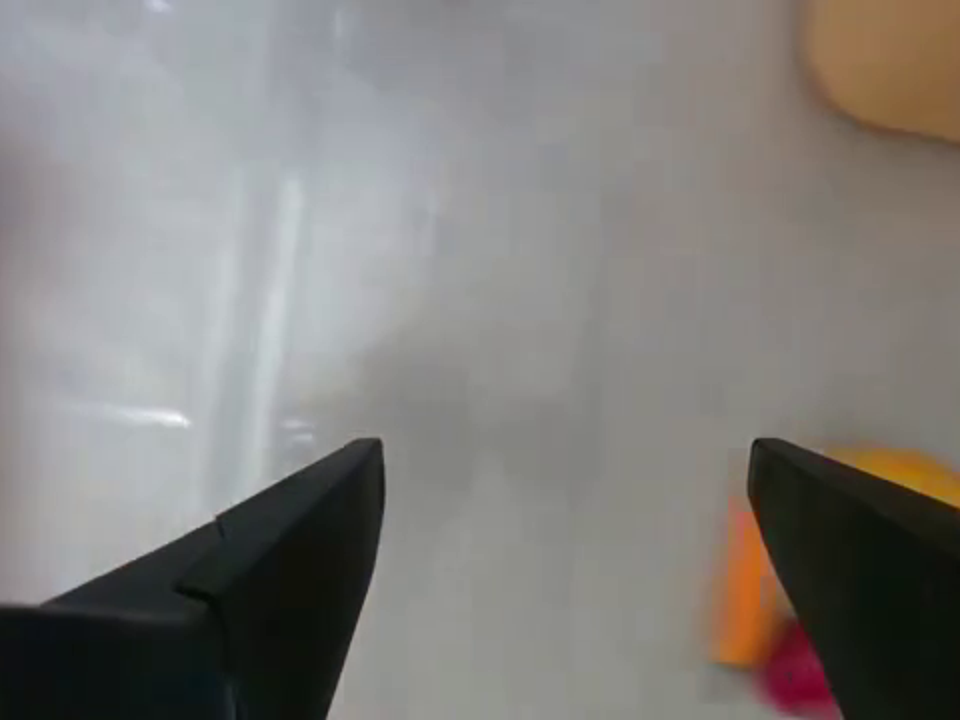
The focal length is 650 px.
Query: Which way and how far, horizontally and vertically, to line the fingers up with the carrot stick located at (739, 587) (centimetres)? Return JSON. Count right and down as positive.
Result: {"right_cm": 6.6, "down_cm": 8.7}
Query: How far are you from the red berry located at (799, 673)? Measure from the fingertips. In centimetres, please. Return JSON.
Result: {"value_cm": 14.7}
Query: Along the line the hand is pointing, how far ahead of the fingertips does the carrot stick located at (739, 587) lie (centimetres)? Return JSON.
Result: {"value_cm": 8.1}
